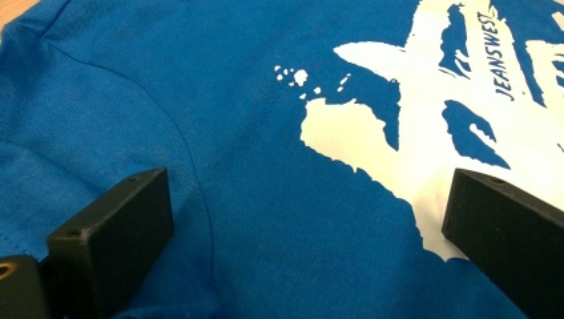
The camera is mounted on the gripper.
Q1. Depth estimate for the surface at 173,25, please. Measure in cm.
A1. 14.2 cm

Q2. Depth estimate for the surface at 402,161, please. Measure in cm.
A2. 10.7 cm

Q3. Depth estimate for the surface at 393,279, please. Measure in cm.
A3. 8.8 cm

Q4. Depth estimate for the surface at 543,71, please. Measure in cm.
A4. 12.8 cm

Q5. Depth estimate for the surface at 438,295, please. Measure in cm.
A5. 8.6 cm

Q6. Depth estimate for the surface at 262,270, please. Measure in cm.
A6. 8.9 cm

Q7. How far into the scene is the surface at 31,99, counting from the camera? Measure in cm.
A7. 11.6 cm

